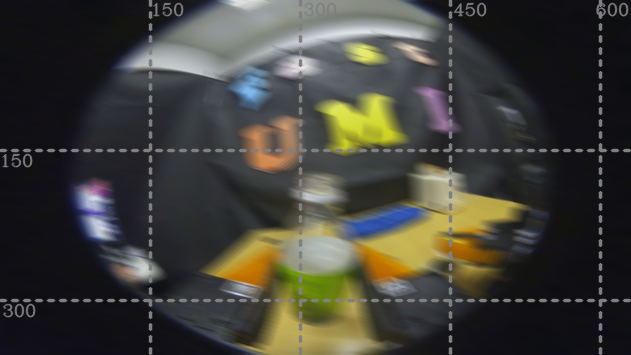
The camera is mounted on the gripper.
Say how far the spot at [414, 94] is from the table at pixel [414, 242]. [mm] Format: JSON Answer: {"value_mm": 790}
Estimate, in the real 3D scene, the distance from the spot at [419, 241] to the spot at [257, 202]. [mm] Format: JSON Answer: {"value_mm": 699}
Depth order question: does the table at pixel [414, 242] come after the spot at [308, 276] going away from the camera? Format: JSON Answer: {"value": true}
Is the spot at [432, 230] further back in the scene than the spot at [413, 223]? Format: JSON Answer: {"value": false}
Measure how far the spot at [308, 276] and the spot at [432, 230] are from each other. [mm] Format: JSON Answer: {"value_mm": 440}
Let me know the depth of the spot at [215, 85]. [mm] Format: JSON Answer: {"value_mm": 779}
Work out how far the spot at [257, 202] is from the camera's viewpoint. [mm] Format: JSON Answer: {"value_mm": 732}
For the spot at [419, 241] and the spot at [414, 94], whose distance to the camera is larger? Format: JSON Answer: {"value": "spot at [414, 94]"}
